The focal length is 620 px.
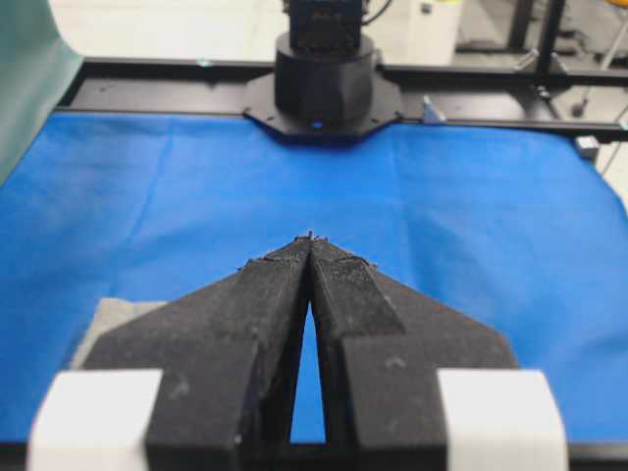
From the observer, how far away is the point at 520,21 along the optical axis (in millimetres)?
2894

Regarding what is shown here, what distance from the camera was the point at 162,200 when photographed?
62.3 cm

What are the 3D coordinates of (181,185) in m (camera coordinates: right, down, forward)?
(-0.126, -0.047, 0.644)

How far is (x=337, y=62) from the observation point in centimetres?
68.1

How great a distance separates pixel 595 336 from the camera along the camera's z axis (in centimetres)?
9.4

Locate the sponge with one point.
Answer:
[116, 318]

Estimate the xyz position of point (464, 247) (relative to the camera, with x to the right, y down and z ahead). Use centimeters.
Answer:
(14.4, 1.5, 55.7)

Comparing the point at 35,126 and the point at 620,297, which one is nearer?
the point at 620,297

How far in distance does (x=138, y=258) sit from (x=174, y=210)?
78 mm

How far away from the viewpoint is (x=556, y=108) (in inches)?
31.22

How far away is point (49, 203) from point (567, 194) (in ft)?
1.71

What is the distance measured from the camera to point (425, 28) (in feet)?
8.65

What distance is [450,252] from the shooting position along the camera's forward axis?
14.9 cm

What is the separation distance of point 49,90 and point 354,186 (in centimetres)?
39.5

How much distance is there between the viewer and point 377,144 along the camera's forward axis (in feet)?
2.34

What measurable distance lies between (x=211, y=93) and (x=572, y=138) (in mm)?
453

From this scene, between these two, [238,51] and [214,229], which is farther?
[238,51]

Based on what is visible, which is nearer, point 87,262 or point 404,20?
point 87,262
